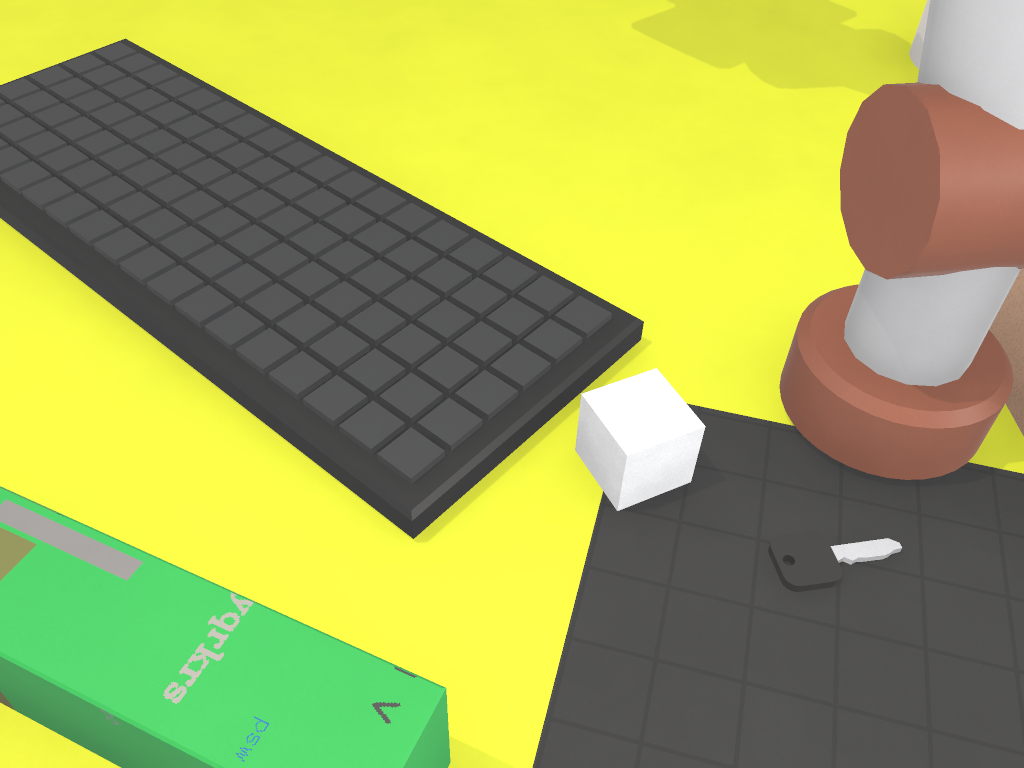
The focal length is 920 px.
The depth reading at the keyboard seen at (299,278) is 37 cm.
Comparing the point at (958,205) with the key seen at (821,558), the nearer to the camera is the point at (958,205).
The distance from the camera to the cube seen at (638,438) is 30 cm.
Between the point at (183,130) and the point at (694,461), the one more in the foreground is the point at (694,461).
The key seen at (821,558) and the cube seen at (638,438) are 7 cm apart.
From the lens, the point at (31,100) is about 47 cm away.
